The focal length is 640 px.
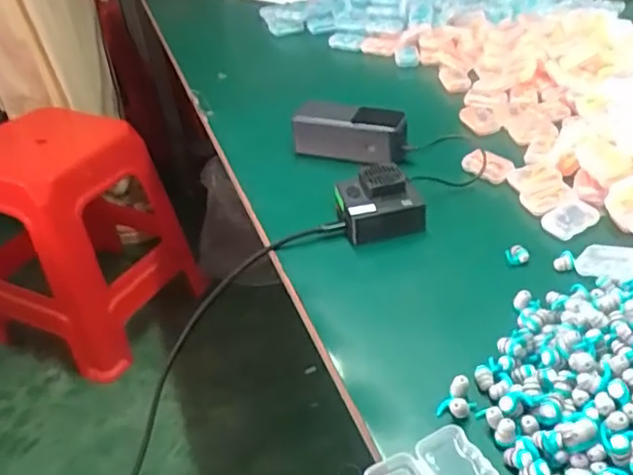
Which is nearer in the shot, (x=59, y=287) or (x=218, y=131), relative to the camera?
(x=218, y=131)

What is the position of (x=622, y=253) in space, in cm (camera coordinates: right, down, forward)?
(27.3, 1.5, 54.1)

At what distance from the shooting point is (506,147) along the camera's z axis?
30.30 inches

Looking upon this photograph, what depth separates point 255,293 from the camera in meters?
1.74

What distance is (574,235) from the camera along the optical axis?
0.61 meters

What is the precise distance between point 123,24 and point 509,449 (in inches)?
94.94

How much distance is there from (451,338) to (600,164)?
273 mm

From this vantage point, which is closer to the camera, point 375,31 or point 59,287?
point 375,31

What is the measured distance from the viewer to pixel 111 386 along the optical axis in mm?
1580

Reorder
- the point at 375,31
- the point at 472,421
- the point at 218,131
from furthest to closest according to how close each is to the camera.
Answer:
the point at 375,31
the point at 218,131
the point at 472,421

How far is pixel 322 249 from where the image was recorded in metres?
0.64

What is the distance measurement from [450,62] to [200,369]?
0.91 meters

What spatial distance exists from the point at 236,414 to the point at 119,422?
0.812 feet

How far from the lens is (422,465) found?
420 mm

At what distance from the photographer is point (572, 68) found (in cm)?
80.8

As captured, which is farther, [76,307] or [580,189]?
[76,307]

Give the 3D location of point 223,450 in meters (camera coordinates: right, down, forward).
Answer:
(-0.188, 0.439, 1.334)

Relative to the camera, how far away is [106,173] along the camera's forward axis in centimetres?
148.4

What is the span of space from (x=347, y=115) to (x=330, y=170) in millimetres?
69

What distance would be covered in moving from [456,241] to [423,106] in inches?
13.74

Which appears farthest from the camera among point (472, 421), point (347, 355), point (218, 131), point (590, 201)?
point (218, 131)

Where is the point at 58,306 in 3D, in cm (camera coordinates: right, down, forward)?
(-59.9, 16.4, 158.0)

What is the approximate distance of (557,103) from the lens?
81.7 centimetres
